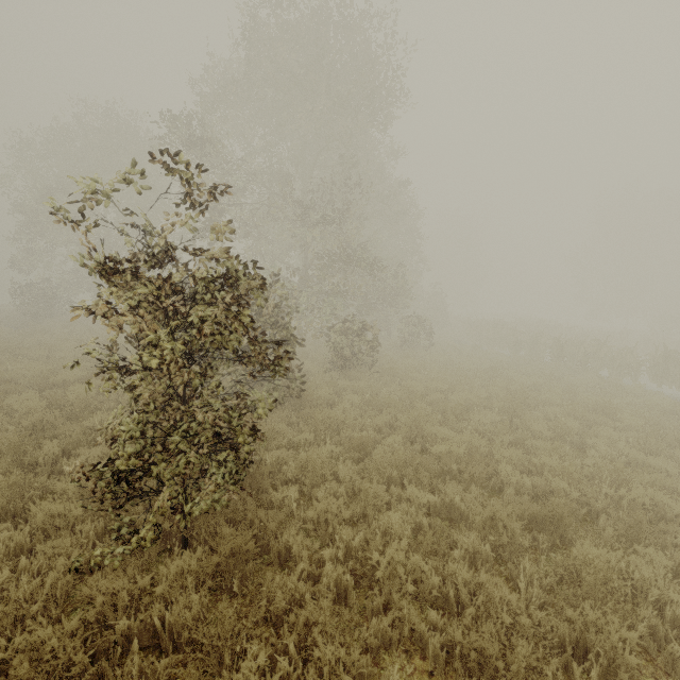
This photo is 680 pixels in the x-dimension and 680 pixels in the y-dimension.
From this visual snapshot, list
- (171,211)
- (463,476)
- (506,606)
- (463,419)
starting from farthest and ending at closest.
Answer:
(171,211) → (463,419) → (463,476) → (506,606)

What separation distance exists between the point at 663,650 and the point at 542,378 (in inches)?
440

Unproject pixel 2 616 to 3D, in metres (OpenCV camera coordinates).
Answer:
(-2.86, 2.35, 2.88)

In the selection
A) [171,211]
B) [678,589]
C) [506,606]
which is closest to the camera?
[506,606]

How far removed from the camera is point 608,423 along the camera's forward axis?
29.2ft

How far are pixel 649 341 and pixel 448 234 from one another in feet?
108

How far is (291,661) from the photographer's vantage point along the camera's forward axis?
9.95 feet

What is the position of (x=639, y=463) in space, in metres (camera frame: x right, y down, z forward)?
(6.07, 2.51, 6.90)

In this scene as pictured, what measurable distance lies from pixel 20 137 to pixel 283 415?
28.2m

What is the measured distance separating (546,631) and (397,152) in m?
24.4

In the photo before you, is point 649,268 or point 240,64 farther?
point 649,268

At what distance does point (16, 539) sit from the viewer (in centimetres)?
395

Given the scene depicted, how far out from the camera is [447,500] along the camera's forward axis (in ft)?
17.6

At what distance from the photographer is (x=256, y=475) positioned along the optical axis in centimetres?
525

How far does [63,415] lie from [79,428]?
61.0 inches

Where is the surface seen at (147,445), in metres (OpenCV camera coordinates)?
(-1.86, 1.02, 3.28)

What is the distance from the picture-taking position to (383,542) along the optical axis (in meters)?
4.00

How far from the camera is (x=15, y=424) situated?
701cm

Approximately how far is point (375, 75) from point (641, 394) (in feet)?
56.8

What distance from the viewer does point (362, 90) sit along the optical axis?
14922 millimetres

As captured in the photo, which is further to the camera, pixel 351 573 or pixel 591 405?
pixel 591 405

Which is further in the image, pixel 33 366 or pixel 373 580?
pixel 33 366

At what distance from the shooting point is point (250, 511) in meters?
4.76
